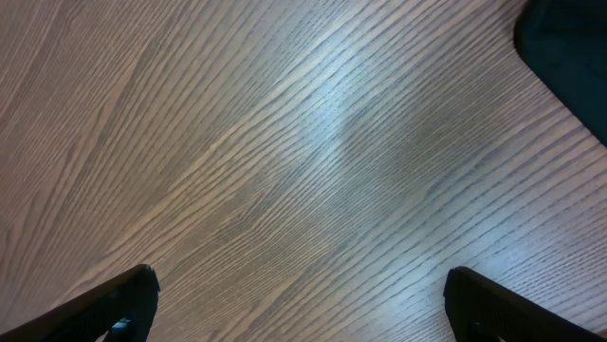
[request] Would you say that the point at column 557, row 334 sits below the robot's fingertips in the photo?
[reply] Yes.
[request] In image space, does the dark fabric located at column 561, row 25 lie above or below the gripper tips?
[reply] The dark fabric located at column 561, row 25 appears above the gripper tips in the shot.
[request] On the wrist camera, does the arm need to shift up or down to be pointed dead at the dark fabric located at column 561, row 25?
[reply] Looks like up.
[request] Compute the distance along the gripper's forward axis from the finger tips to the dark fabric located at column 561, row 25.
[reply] I'd say 0.166 metres.
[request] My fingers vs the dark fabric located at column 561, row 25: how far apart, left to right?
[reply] It comes to 0.182 metres to the right.
